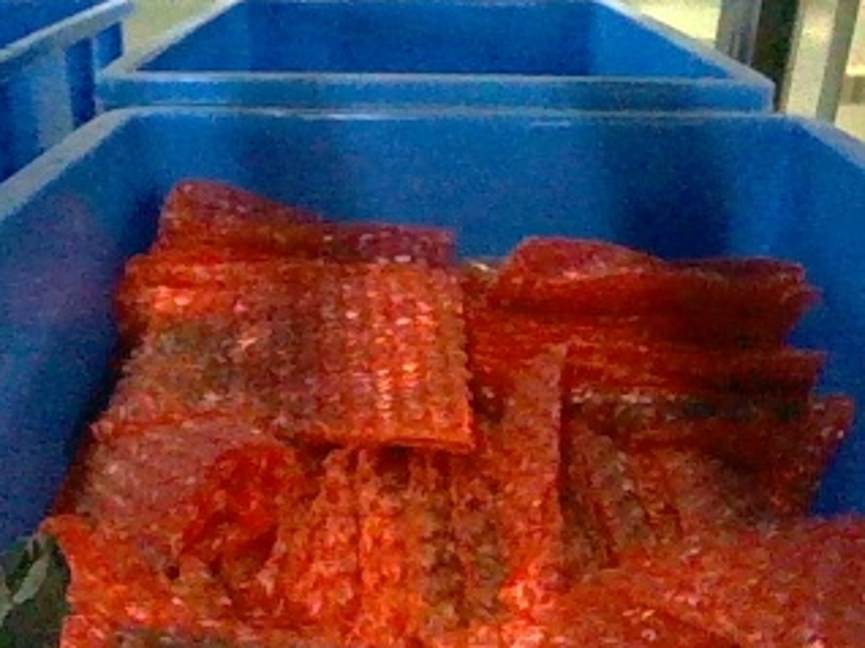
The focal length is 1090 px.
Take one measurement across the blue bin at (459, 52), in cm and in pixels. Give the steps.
Physical size ≈ 35.0 cm
Endpoints: (148, 51), (719, 54)
Size in pixels = √((719 - 148)² + (54 - 51)²) = 571 px
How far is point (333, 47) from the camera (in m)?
0.978
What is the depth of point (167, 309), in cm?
47.5
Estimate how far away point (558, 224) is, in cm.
55.6
